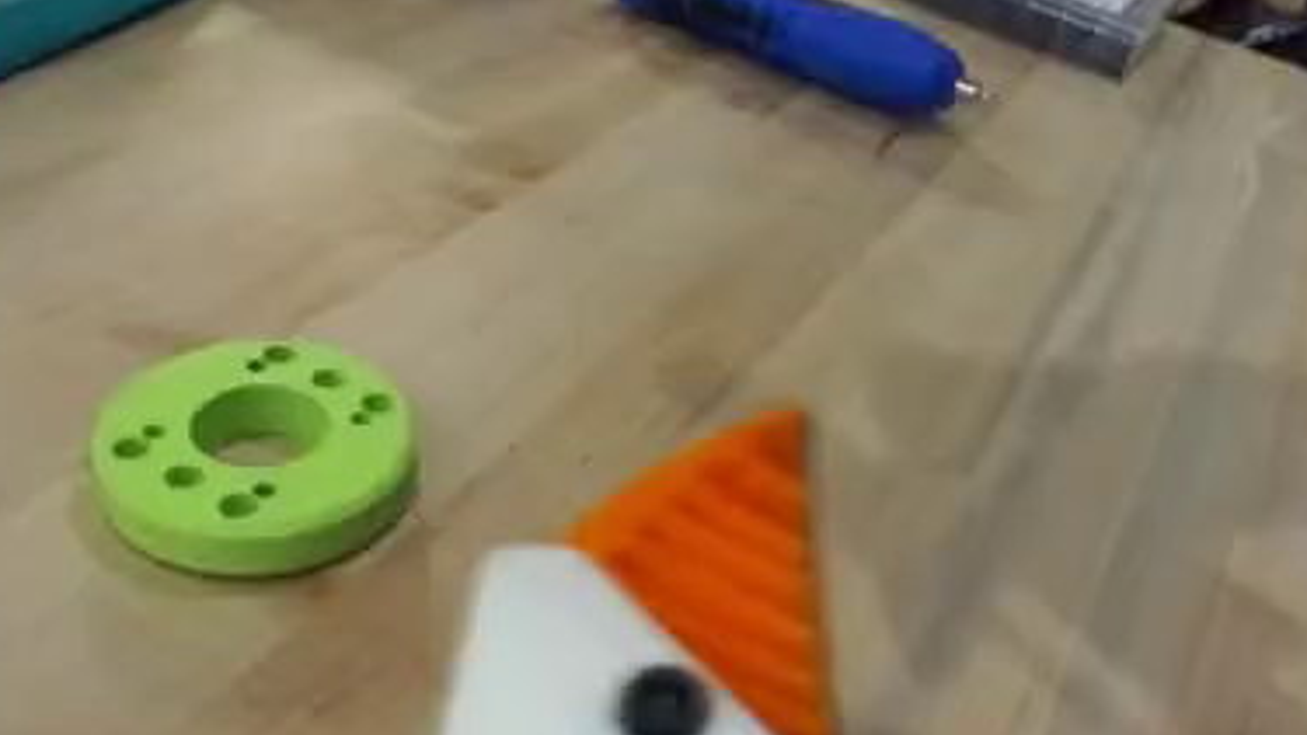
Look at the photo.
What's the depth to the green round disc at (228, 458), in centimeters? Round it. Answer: 39
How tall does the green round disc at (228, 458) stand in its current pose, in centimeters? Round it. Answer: 2
